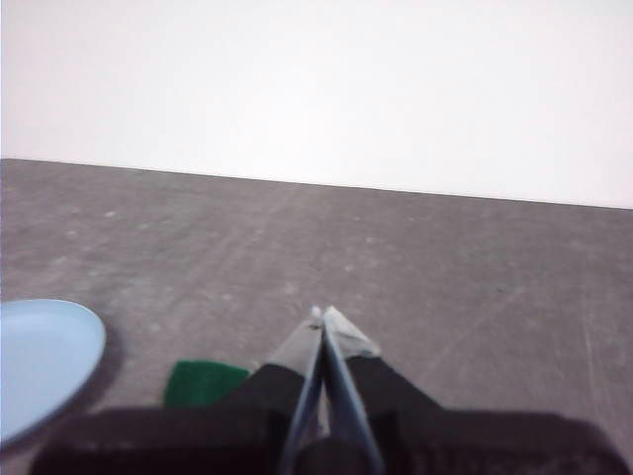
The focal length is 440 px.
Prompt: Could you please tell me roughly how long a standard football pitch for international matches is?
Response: A football pitch for international matches is about 100 to 110 metres long.

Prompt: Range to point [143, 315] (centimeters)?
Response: About 49.9 cm.

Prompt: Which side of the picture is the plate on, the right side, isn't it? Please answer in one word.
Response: Left.

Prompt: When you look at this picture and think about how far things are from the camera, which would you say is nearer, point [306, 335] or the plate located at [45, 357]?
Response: Point [306, 335].

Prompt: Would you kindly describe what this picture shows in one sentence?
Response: A gripper reaches over a greyish-brown surface with a pale blue plate at the left and a dark green object nearby, in front of a plain white background.

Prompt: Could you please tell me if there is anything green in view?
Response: Yes, there is a dark green object on the surface.

